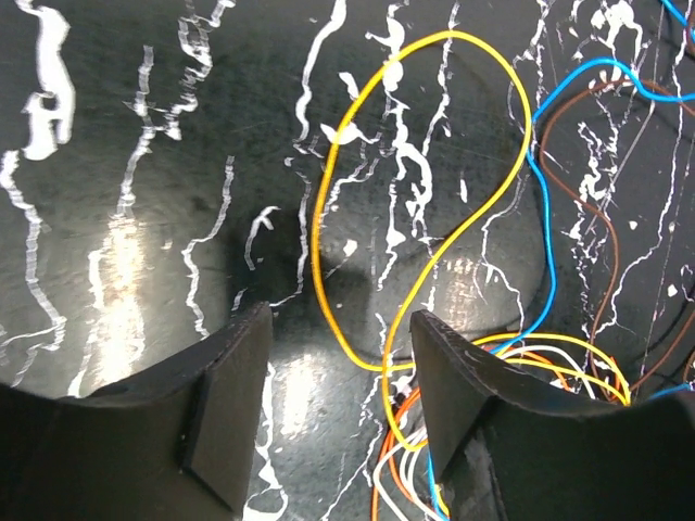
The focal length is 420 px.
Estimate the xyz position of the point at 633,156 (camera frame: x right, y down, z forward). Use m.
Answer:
(0.147, -0.056, 0.217)

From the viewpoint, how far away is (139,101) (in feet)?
0.52

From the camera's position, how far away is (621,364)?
0.23 meters

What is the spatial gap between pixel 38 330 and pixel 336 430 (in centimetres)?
12.8

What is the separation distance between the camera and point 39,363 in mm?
160

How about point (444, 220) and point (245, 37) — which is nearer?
point (245, 37)

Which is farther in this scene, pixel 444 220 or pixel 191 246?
pixel 444 220

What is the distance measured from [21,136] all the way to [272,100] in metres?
0.09

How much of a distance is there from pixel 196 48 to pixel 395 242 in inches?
4.40

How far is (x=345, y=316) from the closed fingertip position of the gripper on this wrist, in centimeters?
4.0

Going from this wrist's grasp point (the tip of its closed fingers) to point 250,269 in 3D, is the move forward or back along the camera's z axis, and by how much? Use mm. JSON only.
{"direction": "forward", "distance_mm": 26}

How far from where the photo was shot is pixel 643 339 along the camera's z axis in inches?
9.22

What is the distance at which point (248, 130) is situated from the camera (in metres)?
0.17

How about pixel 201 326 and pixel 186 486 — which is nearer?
pixel 186 486

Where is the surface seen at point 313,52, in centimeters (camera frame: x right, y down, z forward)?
(-1.5, -8.6, 17.1)

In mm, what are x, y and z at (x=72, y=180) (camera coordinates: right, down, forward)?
(-103, -31, 155)

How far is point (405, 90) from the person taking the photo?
18.3 centimetres

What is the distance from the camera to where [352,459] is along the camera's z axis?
7.81 inches

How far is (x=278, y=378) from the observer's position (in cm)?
18.4

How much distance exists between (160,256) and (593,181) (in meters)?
0.21

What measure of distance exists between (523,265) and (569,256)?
0.03 m

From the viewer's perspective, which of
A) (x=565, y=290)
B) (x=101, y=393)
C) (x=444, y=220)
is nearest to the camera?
(x=101, y=393)

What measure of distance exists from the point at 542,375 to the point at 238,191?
176 mm

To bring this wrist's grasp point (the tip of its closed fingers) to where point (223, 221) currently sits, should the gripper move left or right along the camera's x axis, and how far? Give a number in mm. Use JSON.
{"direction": "left", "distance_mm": 49}

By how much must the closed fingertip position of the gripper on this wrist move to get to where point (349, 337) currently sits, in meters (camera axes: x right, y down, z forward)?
(0.002, 0.013, 0.041)

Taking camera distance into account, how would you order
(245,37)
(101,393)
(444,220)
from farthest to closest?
(444,220)
(245,37)
(101,393)

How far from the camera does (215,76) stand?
0.16m
